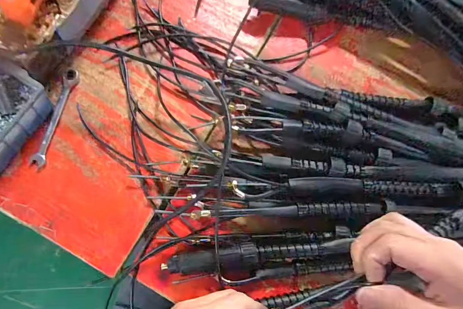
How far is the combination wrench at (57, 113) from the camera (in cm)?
43.8
